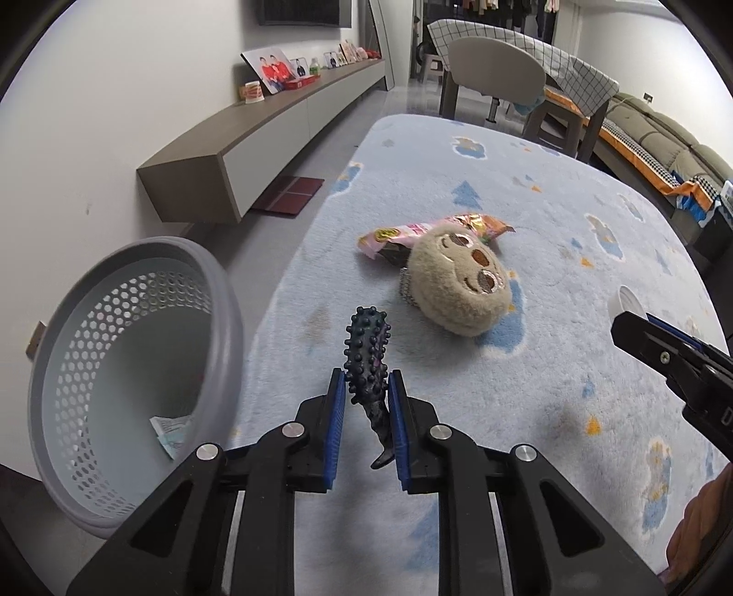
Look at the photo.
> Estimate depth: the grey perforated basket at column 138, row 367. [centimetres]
Around 26.6 cm.
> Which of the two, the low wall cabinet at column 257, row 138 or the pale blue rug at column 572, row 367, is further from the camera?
The low wall cabinet.
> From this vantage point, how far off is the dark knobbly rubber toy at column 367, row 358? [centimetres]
Around 12.3 cm.
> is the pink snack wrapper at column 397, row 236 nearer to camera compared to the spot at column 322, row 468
No.
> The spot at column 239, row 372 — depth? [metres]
Around 0.150 m.
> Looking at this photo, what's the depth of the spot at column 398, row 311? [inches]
Around 7.3 in.
